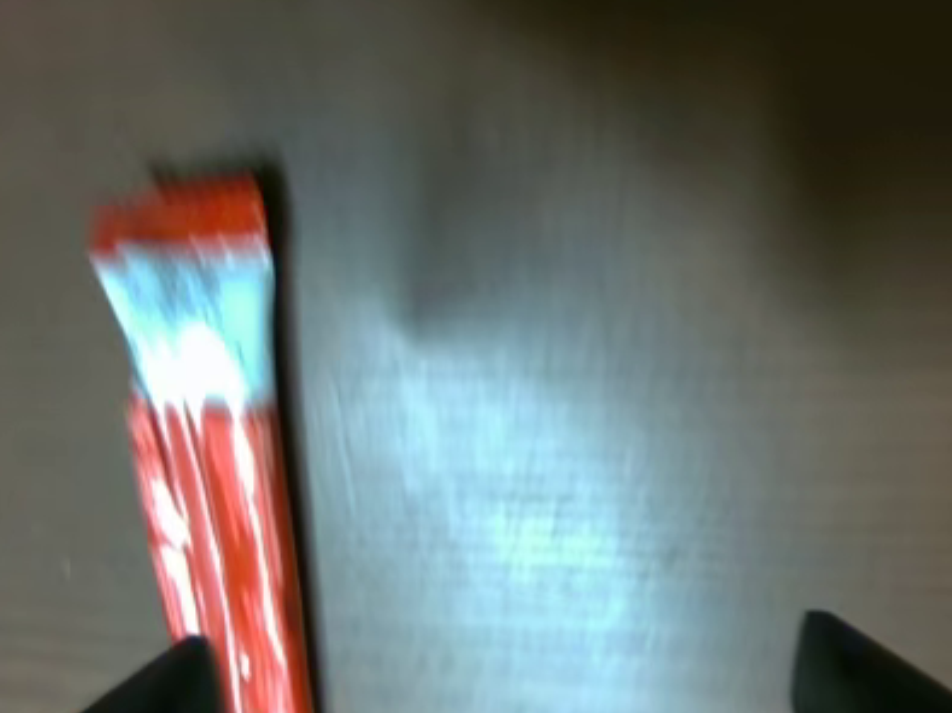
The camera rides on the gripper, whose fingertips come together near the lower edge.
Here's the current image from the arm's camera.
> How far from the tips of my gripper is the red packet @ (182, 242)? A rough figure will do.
9 cm
